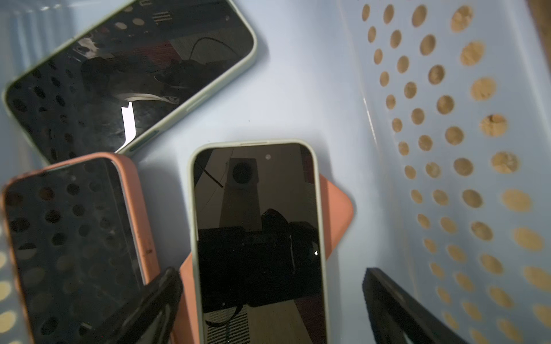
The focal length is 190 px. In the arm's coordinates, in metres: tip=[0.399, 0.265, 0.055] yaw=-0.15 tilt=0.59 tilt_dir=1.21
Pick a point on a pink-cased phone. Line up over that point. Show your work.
Pink-cased phone: at (339, 215)
Spot straight below the gripper: (267, 261)
Gap right in the image ≈ 0.049 m
Gap up in the image ≈ 0.027 m
Image right, in the arm's axes = (cos(yaw), sin(yaw)) = (cos(-0.15), sin(-0.15)) = (0.989, -0.149)
Image up, in the arm's axes = (-sin(yaw), cos(yaw)) = (0.149, 0.989)
Move = gap right · image right + gap up · image up = 0.049 · (0.989, -0.149) + 0.027 · (0.149, 0.989) = (0.052, 0.019) m
New position = tip + move = (0.399, 0.265) + (0.052, 0.019) = (0.451, 0.284) m
Distance to move = √(0.052² + 0.019²) = 0.055 m
Lined up before the move (within 0.02 m)? 0.055 ≥ 0.02, so no
